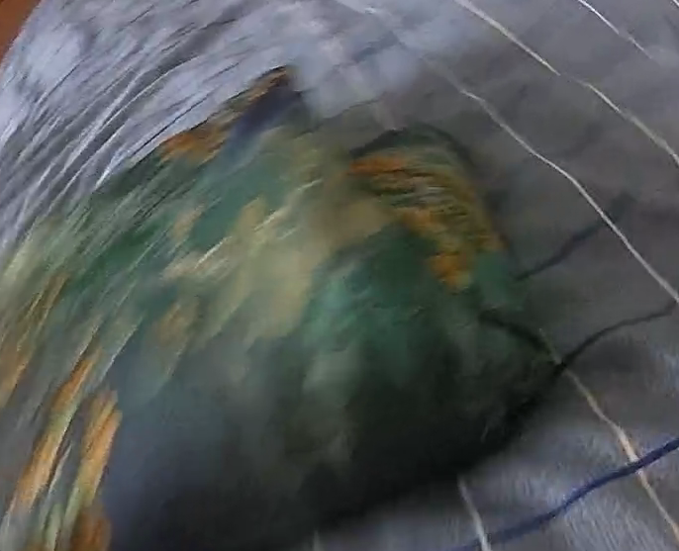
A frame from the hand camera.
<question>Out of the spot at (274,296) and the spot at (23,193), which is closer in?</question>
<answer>The spot at (274,296).</answer>
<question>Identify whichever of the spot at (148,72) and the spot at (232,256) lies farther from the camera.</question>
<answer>The spot at (148,72).</answer>
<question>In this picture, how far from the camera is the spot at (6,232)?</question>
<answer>23.9 in.</answer>
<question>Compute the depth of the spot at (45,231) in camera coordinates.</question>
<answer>15.5 in.</answer>
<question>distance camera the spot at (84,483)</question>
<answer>7.7 in.</answer>
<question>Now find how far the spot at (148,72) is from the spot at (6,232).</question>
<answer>12.8 in.</answer>
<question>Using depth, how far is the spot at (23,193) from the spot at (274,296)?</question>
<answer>24.4 in.</answer>
